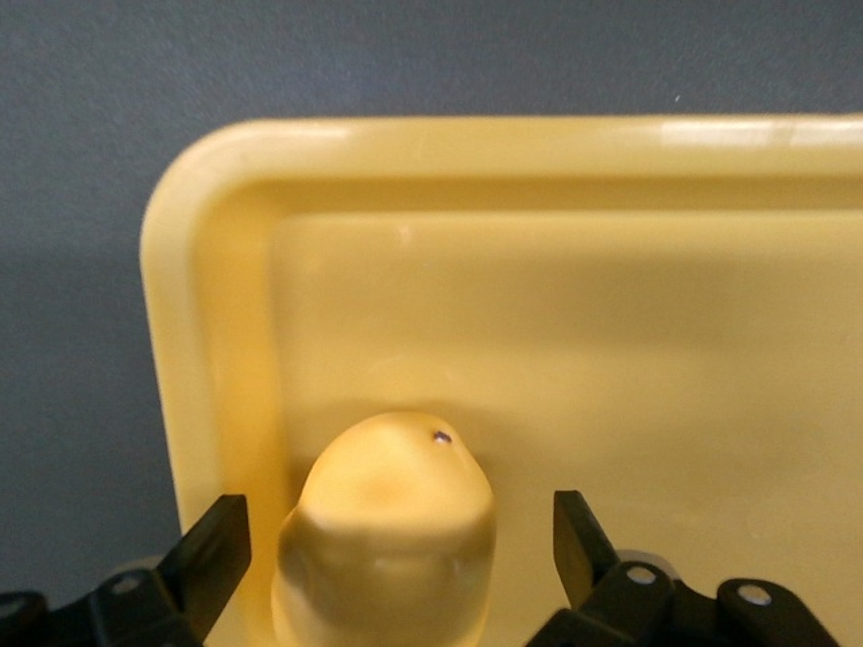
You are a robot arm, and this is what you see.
Distance, please: fingertips to the tray at <622, 299>. Measure in millimetres. Answer in a sentence. -> The separation between the fingertips and the tray at <622, 299> measures 99 mm.
